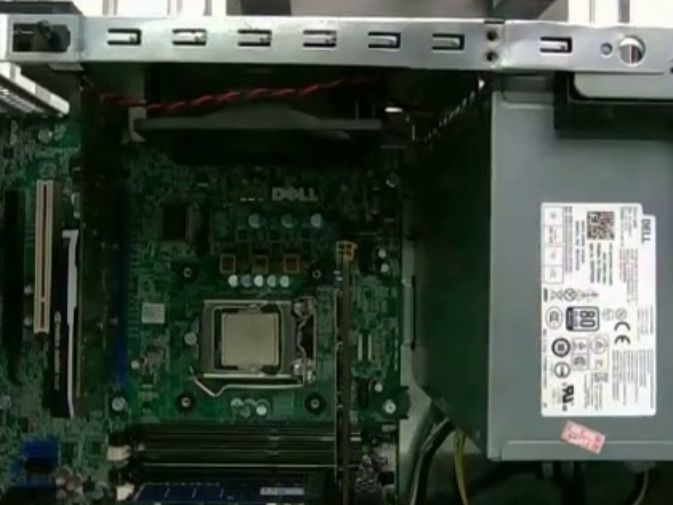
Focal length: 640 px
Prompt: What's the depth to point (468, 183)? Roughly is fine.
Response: 0.26 m

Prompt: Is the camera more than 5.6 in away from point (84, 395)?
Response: yes

